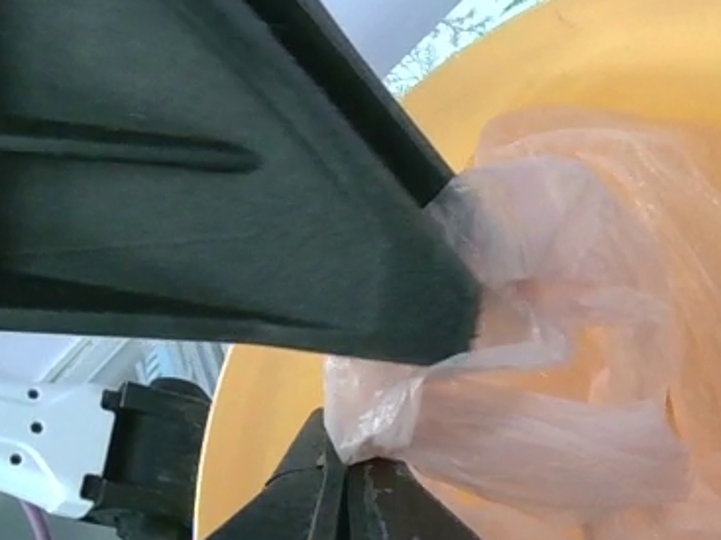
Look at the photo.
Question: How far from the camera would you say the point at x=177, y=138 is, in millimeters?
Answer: 109 mm

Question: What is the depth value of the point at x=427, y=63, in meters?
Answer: 0.658 m

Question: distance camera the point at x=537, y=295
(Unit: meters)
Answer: 0.128 m

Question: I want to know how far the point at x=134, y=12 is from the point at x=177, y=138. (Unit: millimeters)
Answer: 16 mm

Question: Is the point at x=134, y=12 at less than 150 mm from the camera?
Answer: yes

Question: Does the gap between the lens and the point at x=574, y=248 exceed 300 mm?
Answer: no

